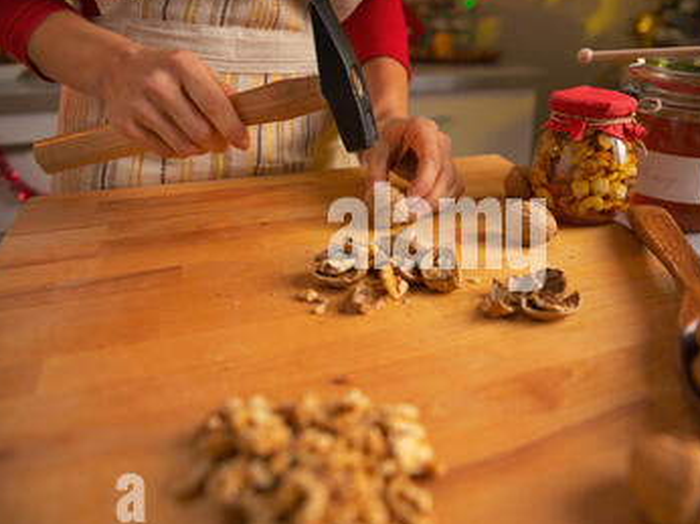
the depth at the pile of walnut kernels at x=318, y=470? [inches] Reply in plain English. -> 15.2 inches.
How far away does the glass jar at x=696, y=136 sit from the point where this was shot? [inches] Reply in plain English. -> Depth: 25.8 inches.
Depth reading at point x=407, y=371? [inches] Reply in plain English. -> About 18.9 inches from the camera.
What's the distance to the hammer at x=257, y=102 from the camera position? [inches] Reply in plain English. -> Its depth is about 24.8 inches.
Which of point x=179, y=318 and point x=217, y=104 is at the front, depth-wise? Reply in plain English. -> Pretty sure it's point x=179, y=318.
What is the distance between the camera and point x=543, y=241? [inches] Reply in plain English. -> Estimated at 25.3 inches.
